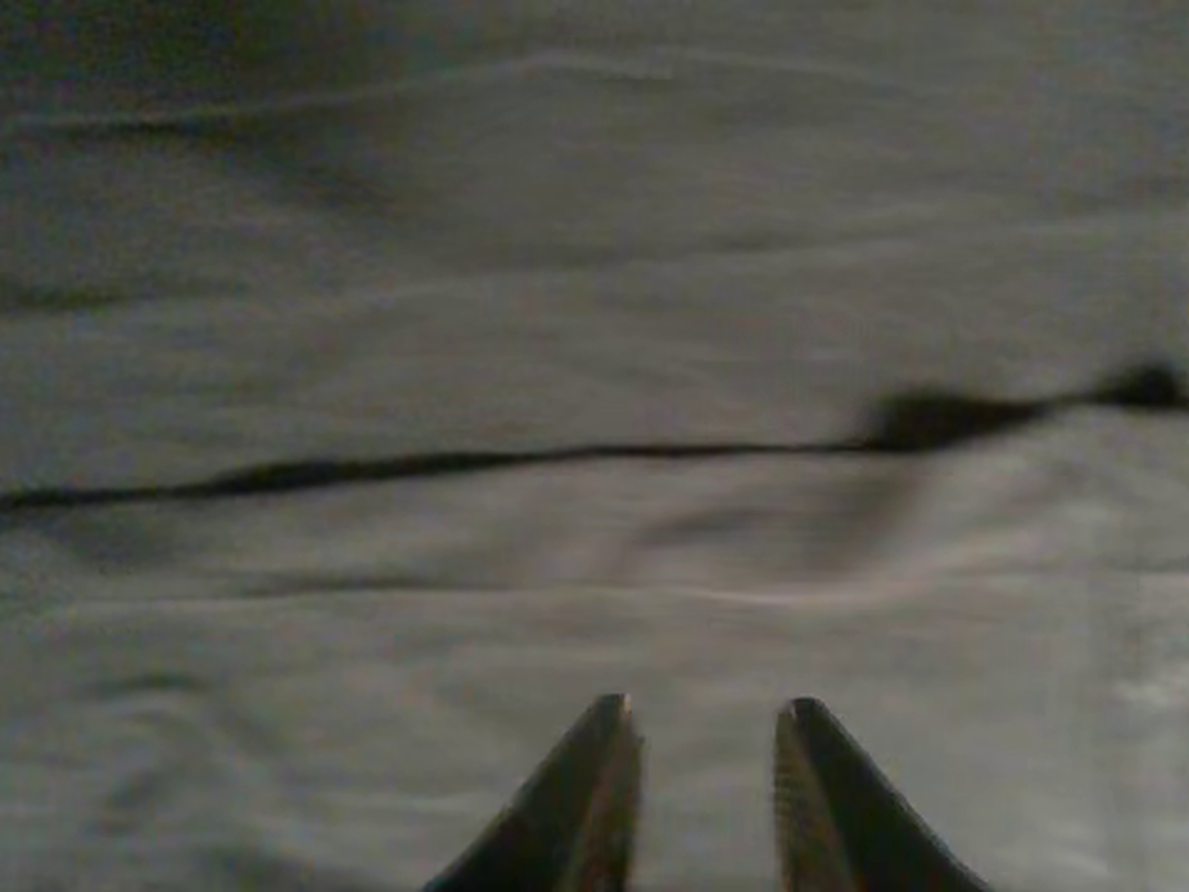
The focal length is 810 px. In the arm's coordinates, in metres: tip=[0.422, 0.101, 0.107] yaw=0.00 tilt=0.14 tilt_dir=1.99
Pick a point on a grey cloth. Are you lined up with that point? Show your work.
Grey cloth: pixel (588, 236)
Spot straight below the gripper: (731, 450)
Gap right in the image ~ -0.034 m
Gap up in the image ~ 0.052 m
Image right, in the arm's axes = (cos(yaw), sin(yaw)) = (cos(0.00), sin(0.00)) = (1.000, 0.000)
Image up, in the arm's axes = (-sin(yaw), cos(yaw)) = (0.000, 1.000)
Move = gap right * image right + gap up * image up = -0.034 * (1.000, 0.000) + 0.052 * (0.000, 1.000) = (-0.034, 0.052) m
Target = tip + move = (0.422, 0.101) + (-0.034, 0.052) = (0.388, 0.153) m
Distance to move = sqrt((-0.034)**2 + 0.052**2) = 0.062 m
Lined up (within 0.02 m)? 0.062 >= 0.02, so no
